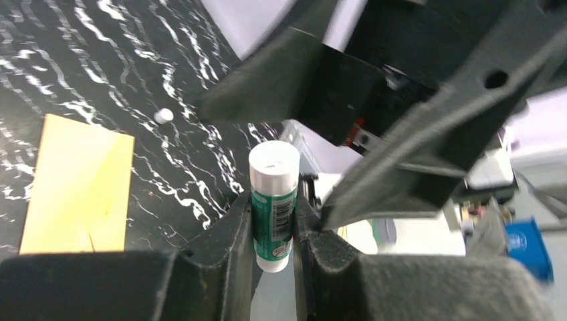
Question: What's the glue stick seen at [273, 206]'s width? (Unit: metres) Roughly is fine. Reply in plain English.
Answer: The true width of the glue stick seen at [273, 206] is 0.02 metres.

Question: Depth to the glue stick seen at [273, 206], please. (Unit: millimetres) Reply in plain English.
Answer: The range from the camera to the glue stick seen at [273, 206] is 113 millimetres.

